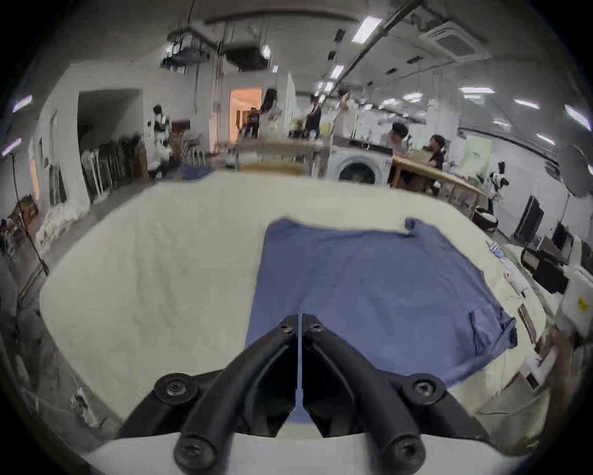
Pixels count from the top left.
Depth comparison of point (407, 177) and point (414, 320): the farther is point (407, 177).
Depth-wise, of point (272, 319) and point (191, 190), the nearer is point (272, 319).
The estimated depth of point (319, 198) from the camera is 69.8 centimetres.
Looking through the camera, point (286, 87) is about 455.2 centimetres away.
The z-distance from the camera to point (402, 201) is 83.5 centimetres.
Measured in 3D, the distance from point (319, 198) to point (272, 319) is 54.4 centimetres.
